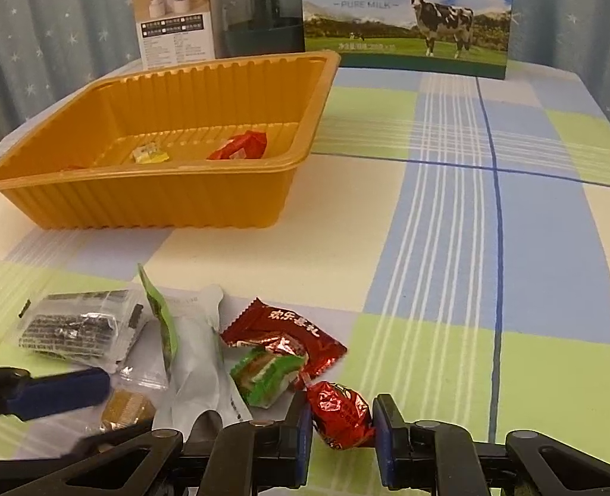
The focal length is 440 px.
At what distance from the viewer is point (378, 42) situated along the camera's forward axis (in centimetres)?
54.1

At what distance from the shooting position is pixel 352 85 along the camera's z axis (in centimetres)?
51.1

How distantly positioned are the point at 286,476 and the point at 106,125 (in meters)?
0.442

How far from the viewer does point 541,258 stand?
247mm

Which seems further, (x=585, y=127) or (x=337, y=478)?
(x=585, y=127)

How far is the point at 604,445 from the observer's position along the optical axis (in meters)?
0.148

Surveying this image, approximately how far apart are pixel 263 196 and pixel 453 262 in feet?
0.394

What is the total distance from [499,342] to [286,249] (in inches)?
5.44

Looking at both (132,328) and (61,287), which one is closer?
(132,328)

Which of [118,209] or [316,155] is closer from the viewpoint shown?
[118,209]

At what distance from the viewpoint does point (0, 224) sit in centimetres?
35.2

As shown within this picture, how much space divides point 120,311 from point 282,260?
0.101 m

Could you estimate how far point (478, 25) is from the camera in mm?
485

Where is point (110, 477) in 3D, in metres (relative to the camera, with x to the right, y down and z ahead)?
(-0.039, 0.043, 0.072)

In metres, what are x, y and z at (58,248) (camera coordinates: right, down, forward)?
(-0.191, -0.005, 0.307)

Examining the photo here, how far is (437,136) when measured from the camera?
383 millimetres

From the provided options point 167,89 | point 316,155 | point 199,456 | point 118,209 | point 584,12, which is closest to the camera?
point 199,456

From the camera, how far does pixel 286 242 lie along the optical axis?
0.283m

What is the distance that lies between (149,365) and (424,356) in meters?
0.134

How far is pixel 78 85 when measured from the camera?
3.226 ft

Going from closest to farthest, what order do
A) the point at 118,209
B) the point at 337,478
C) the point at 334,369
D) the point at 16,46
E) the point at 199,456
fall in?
the point at 199,456 → the point at 337,478 → the point at 334,369 → the point at 118,209 → the point at 16,46

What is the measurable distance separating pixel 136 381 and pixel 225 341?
0.162 feet

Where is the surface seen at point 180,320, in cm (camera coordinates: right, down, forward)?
(-6.0, 3.4, 20.7)
